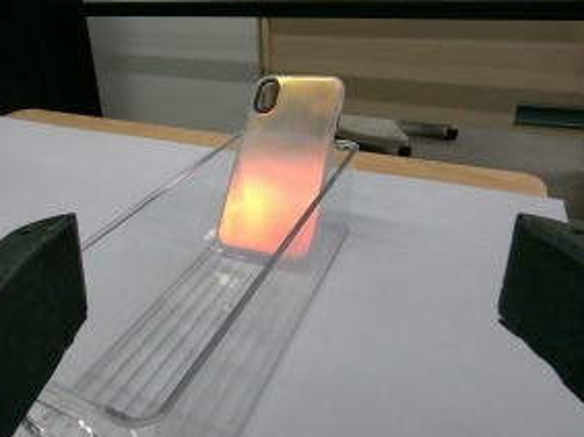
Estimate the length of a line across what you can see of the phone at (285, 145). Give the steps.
True size ~ 14.0 cm
Endpoints: (258, 253), (303, 77)
Size in the image = sqrt((303 - 258)**2 + (253 - 77)**2) = 182 px
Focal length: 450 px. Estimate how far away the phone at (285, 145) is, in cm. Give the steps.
Depth = focal length * true size / size in the image = 450 * 14.0 / 182 = 34.6 cm
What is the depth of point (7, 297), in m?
0.07
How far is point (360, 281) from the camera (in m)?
0.30
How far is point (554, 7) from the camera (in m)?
0.88
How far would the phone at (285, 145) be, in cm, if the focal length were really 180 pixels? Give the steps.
Depth = focal length * true size / size in the image = 180 * 14.0 / 182 = 13.8 cm
